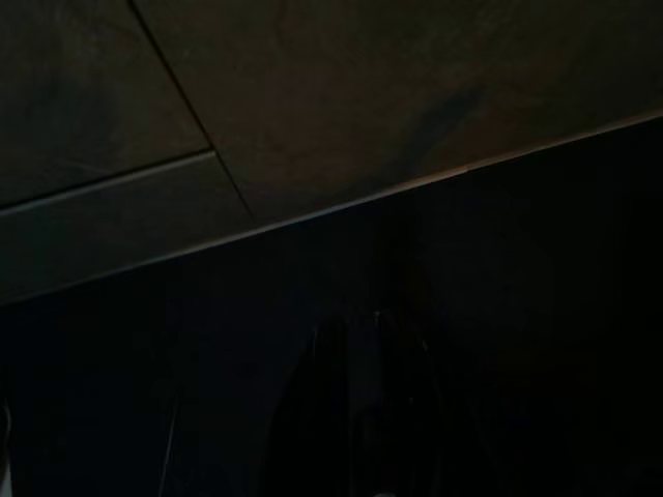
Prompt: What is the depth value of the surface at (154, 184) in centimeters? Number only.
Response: 43.8

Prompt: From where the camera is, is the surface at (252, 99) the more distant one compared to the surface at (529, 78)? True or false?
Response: false

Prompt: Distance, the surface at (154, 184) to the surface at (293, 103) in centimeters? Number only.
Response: 17.7

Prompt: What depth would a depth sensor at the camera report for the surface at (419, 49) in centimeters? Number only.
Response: 34.9

